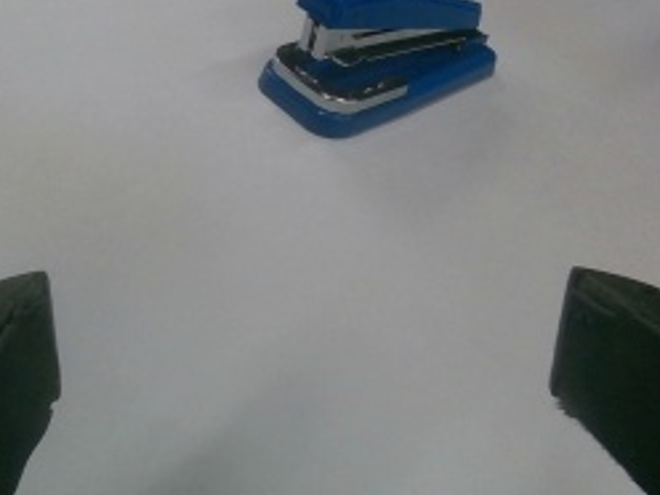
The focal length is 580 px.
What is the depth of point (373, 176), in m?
0.242
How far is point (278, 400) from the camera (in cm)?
16.7
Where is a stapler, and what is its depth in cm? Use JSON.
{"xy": [389, 49], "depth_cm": 26.5}
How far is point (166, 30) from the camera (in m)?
0.299
